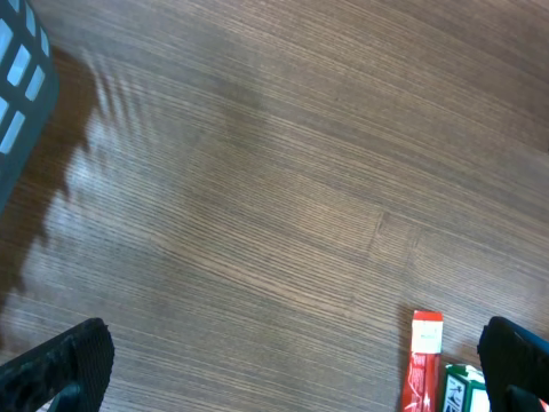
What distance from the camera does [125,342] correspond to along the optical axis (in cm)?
27.7

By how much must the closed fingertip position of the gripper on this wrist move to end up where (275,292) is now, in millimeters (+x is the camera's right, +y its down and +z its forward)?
(-4, 34, 198)

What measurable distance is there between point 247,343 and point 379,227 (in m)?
0.142

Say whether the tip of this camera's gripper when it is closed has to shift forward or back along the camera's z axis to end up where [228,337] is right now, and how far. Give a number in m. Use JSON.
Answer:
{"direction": "forward", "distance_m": 0.190}

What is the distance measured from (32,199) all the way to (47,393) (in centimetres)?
25.1

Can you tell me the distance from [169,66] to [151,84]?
0.068 feet

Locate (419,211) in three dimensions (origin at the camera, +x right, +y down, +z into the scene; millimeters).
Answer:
(126, 5, 316)

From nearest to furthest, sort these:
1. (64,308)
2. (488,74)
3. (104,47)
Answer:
(64,308), (104,47), (488,74)

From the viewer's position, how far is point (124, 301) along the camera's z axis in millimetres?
281

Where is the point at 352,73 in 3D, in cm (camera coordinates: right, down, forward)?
(7.0, -11.7, 32.6)

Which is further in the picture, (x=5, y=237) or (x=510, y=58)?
(x=510, y=58)

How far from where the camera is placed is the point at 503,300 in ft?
1.031

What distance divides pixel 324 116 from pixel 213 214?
0.125 metres

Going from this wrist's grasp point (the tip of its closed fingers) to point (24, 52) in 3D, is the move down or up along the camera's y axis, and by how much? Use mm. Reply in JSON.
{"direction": "up", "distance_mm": 122}

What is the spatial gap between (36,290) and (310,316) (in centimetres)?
20.2

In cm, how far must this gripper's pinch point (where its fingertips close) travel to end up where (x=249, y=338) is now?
20.5

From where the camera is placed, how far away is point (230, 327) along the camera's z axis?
286mm

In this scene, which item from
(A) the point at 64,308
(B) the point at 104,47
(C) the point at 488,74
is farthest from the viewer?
(C) the point at 488,74

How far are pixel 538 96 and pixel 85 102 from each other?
41.0 cm

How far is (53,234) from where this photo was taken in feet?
0.926

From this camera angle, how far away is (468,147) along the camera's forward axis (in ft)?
1.083

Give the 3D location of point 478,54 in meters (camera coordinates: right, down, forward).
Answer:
(0.197, -0.147, 0.344)

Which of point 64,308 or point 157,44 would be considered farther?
point 157,44

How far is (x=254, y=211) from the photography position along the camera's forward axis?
0.300 metres

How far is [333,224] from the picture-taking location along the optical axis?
1.004 ft

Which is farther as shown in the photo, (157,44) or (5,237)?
(157,44)

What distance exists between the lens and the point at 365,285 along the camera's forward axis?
30.2 cm
